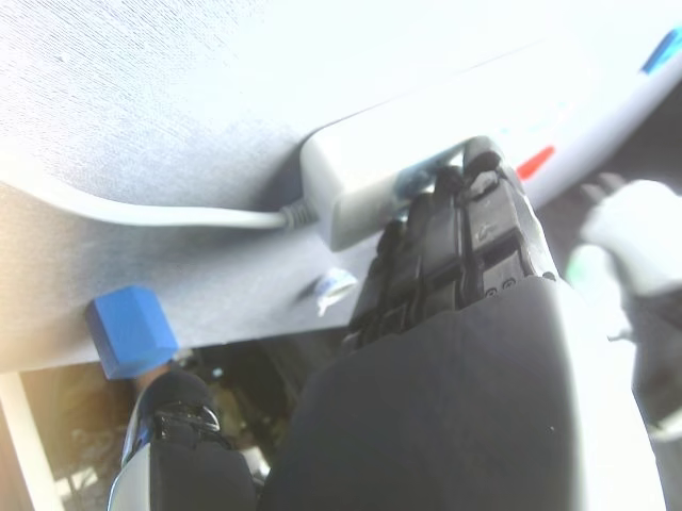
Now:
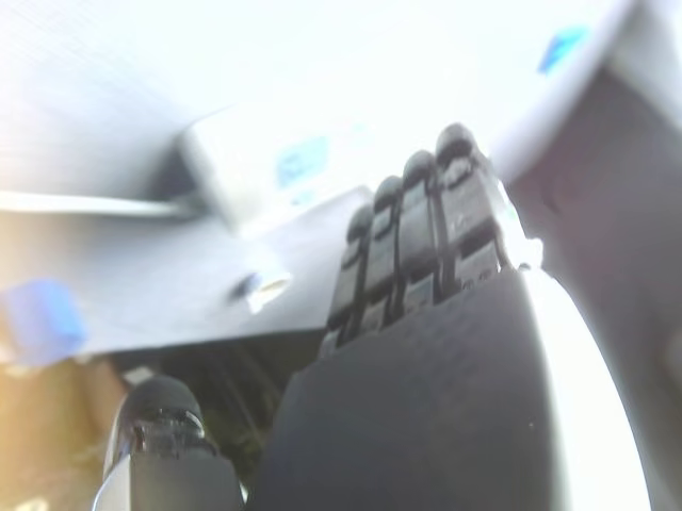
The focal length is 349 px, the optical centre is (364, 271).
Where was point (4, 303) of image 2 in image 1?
[99, 312]
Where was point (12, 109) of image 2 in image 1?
[145, 113]
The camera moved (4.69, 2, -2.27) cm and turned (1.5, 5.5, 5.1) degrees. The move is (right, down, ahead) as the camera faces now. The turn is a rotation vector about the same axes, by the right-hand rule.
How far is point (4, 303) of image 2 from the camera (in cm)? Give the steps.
Match in image 1: (99, 312)
Lens distortion: too large to triangulate
Estimated depth ≈ 18.2 cm
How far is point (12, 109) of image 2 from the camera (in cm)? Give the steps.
Match in image 1: (145, 113)
Lens distortion: too large to triangulate
Estimated depth ≈ 12.0 cm
